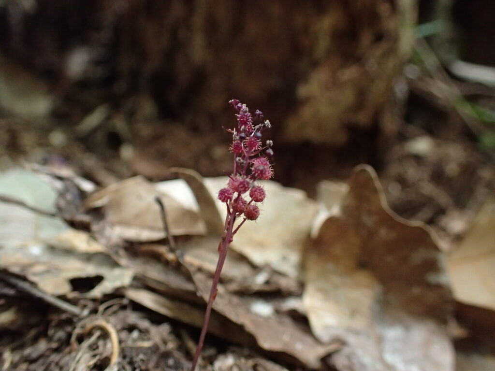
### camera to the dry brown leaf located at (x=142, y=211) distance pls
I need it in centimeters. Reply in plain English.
The estimated depth of the dry brown leaf located at (x=142, y=211) from the camera is 13.0 cm.

